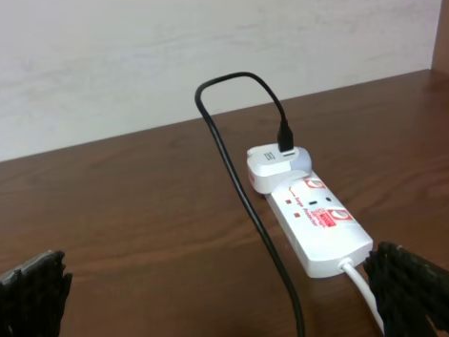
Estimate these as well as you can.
The gripper tips — how far from the white adapter at pixel (274, 165)? Give it in inches. Just the number.
10.0

How far must the fingertips go to be at the socket at pixel (316, 218)? Give it in inches. Just the number.
9.0

